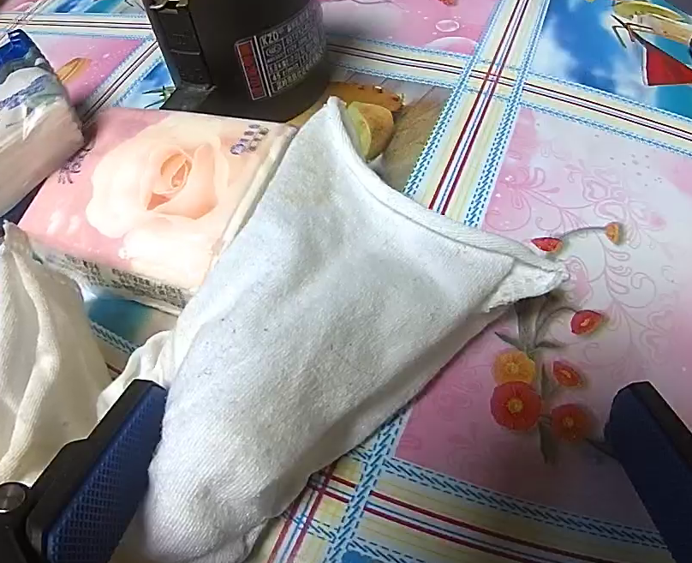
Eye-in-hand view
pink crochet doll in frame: N
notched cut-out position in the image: not in frame
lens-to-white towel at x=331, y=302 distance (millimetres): 103
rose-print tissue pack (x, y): x=169, y=182
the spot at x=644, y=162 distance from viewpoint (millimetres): 149
